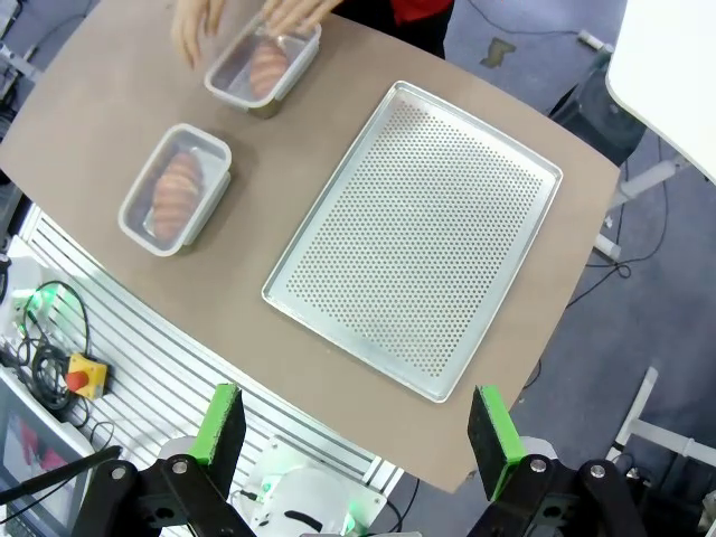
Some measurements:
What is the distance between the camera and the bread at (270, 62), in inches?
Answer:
About 24.4 in.
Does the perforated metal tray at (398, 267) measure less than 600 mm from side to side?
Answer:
Yes.
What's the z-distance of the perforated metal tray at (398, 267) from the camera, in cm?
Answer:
About 57.8 cm.
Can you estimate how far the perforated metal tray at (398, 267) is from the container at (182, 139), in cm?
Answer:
About 39.6 cm.
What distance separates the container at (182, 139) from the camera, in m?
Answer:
About 0.578 m.
